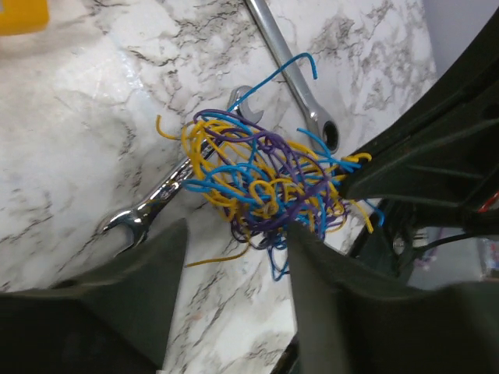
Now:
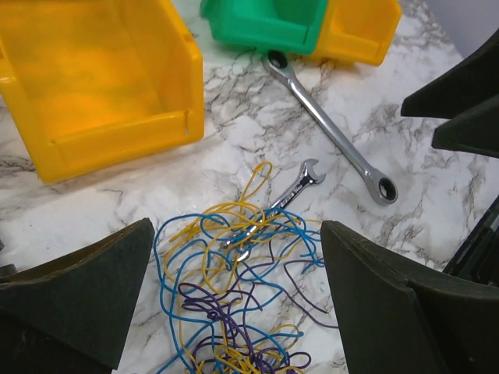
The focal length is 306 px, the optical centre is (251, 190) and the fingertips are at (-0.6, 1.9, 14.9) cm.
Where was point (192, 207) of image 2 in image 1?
[37, 166]
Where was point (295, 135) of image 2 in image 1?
[226, 45]
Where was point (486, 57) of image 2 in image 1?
out of view
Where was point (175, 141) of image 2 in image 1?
out of view
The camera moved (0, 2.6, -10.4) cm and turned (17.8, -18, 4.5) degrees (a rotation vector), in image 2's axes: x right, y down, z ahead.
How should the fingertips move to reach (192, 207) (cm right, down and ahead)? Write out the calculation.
Same point in image 1: (37, 166)
Lens distortion: small
With the camera's turn undone = (37, 166) rotated by (-17.8, 18, -4.5) degrees = (156, 271)
Disparity in y = 271 - 207 = 64 px
Pixels from centre = 271 - 190 = 81 px
Depth = (focal length * move down - pixels from centre * move ahead) / disparity = (306 * 2.6 - 81 * (-10.4)) / 64 = (795.6 - (-842.4)) / 64 = 1638 / 64 = 25.6 cm
Right of the camera = (x - centre x) * depth / focal length = (192 - 251) * 25.6 / 306 = -4.9 cm
Down from the camera = (y - centre y) * depth / focal length = (207 - 190) * 25.6 / 306 = 1.4 cm
Offset = (right, down, depth) - fingertips = (-4.9, 1.4, 25.6) - (-0.6, 1.9, 14.9) = (-4.3, -0.5, 10.7) cm
Between the fingers? no
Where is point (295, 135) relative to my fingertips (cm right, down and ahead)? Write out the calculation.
Same point in image 1: (226, 45)
Lens distortion: small
With the camera's turn undone = (226, 45) rotated by (-17.8, 18, -4.5) degrees = (315, 147)
Disparity in x = 315 - 295 = 20 px
Pixels from centre = 315 - 251 = 64 px
Depth = (focal length * move right - pixels from centre * move ahead) / disparity = (306 * 0 - 64 * (-10.4)) / 20 = (0 - (-665.6)) / 20 = 665.6 / 20 = 33.3 cm
Right of the camera = (x - centre x) * depth / focal length = (295 - 251) * 33.3 / 306 = 4.8 cm
Down from the camera = (y - centre y) * depth / focal length = (135 - 190) * 33.3 / 306 = -6.0 cm
Offset = (right, down, depth) - fingertips = (4.8, -6.0, 33.3) - (-0.6, 1.9, 14.9) = (5.4, -7.9, 18.4) cm
Between the fingers? no
